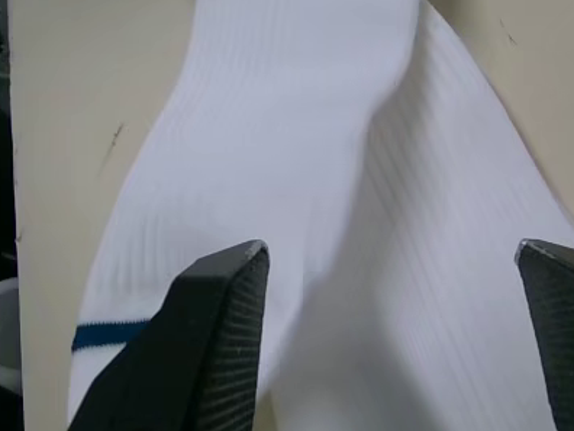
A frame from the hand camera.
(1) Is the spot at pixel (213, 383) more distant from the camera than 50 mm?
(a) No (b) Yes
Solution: b
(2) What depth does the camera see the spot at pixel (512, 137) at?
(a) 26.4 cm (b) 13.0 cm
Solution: b
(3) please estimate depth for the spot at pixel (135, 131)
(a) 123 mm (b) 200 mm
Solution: b
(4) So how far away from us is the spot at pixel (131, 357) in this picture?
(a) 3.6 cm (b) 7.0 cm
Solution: b
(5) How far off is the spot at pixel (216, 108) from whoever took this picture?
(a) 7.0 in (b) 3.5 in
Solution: a
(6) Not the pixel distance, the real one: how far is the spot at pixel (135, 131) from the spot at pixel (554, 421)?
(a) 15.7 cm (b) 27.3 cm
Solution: a
